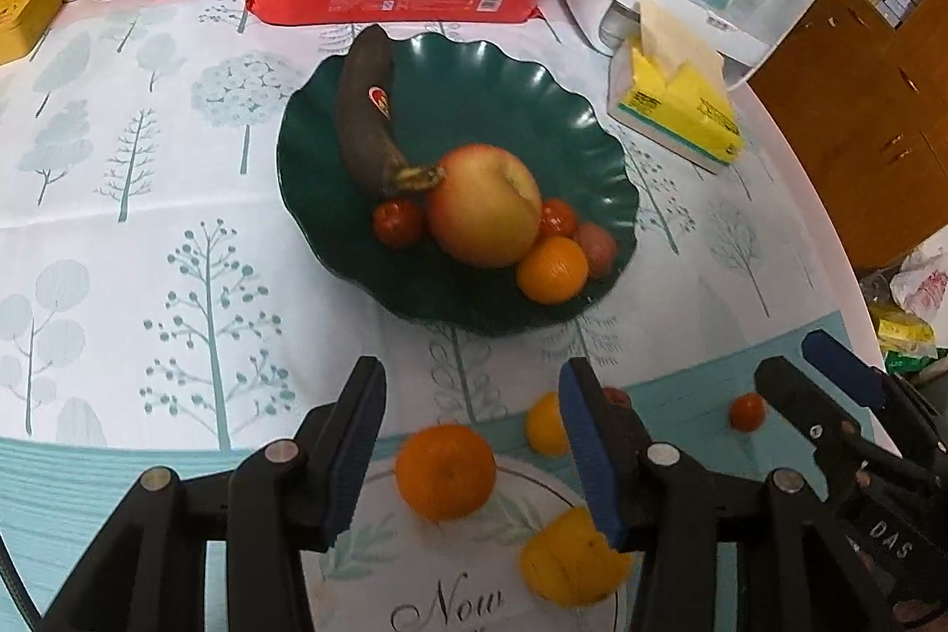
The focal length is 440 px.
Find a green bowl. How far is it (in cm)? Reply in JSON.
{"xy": [584, 130], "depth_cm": 32.8}
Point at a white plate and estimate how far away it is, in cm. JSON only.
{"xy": [397, 575], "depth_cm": 17.1}
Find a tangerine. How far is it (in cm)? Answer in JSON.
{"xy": [447, 469], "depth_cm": 17.2}
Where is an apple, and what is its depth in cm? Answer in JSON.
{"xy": [483, 204], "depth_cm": 21.1}
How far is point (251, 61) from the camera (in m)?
0.291
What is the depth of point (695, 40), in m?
0.360
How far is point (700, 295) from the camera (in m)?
0.310
